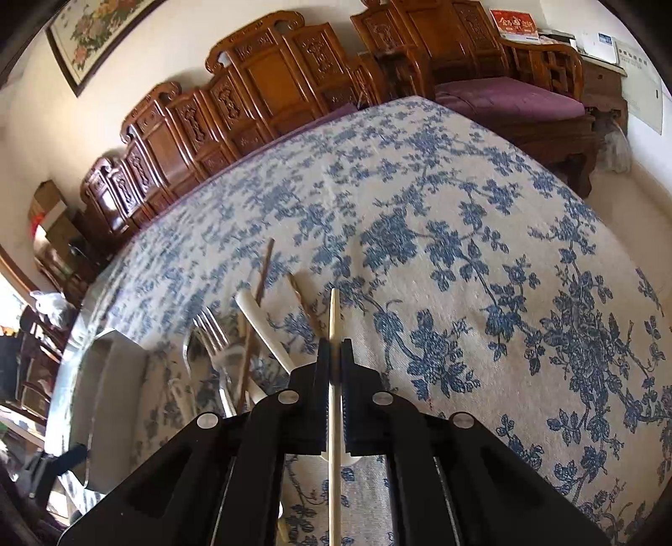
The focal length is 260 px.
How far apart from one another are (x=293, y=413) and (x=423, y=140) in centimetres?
36.1

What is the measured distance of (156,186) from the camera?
3.945ft

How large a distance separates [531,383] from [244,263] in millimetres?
286

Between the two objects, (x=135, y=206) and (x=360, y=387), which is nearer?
(x=360, y=387)

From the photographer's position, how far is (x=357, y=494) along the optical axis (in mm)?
106

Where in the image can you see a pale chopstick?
(335, 319)

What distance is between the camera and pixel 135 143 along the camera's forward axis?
1024mm

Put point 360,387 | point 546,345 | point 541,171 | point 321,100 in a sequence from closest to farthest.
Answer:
1. point 360,387
2. point 546,345
3. point 541,171
4. point 321,100

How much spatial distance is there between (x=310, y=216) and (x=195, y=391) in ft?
0.718

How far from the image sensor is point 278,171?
1.401 ft

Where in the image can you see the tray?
[104, 378]

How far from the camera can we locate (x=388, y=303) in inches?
6.96

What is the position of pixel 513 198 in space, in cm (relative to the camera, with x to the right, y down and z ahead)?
(16.2, -7.7, 18.5)

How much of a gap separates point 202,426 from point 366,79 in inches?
34.15

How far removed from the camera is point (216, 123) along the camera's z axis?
1.019 metres

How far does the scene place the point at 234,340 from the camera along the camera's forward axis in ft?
0.685

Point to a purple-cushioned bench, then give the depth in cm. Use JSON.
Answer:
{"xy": [512, 97], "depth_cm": 51.0}

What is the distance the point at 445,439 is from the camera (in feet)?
0.208

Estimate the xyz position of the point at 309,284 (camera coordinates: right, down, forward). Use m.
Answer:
(-0.021, 0.001, 0.218)

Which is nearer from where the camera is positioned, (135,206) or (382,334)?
(382,334)
